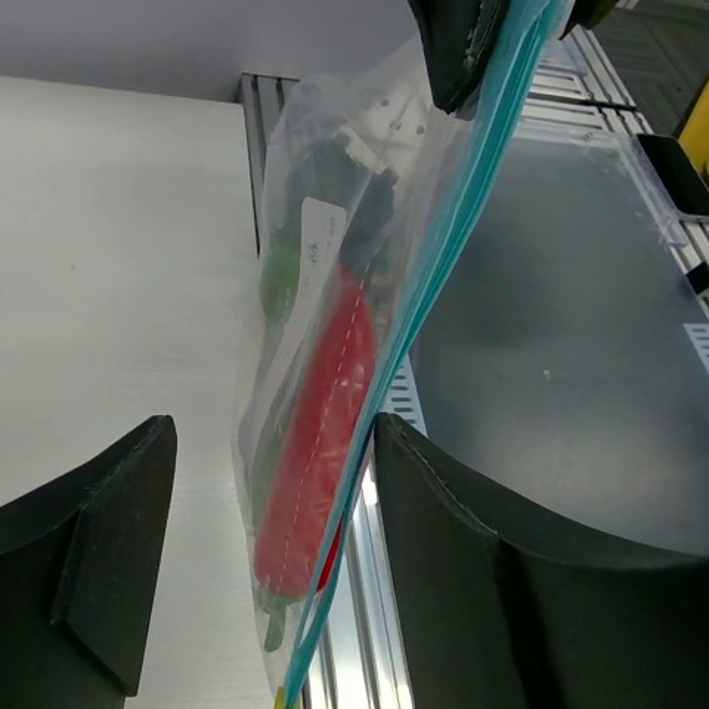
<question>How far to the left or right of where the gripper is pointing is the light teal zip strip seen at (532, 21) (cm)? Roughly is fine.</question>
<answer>5 centimetres to the right</answer>
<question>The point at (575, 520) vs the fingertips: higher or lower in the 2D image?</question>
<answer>lower</answer>
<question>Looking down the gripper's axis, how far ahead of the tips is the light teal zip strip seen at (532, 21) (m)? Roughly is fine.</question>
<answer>0.05 metres</answer>
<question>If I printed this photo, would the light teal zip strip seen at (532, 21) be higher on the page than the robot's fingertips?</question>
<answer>yes</answer>
